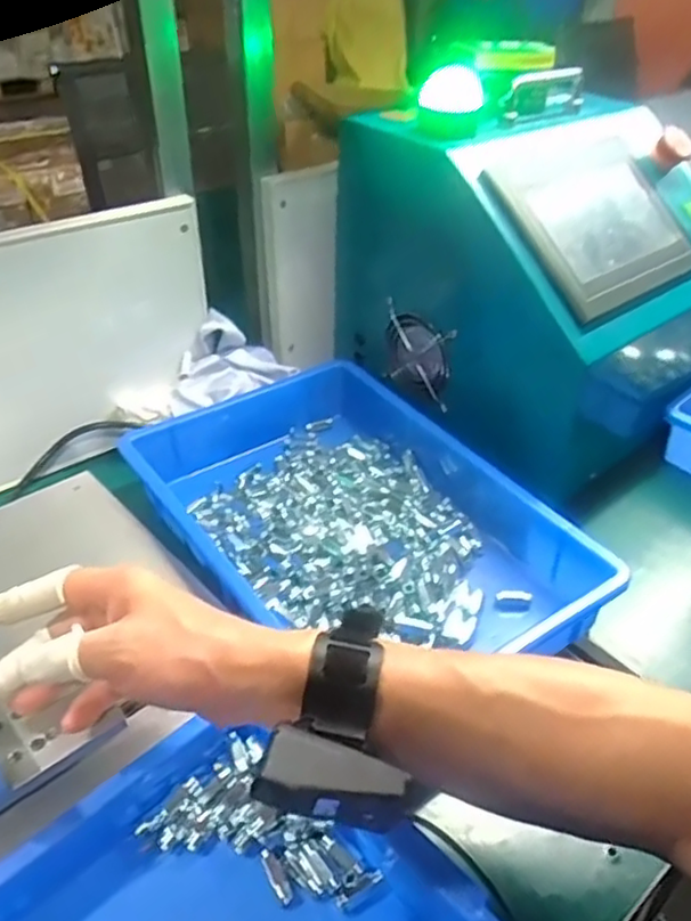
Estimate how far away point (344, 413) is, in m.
0.575
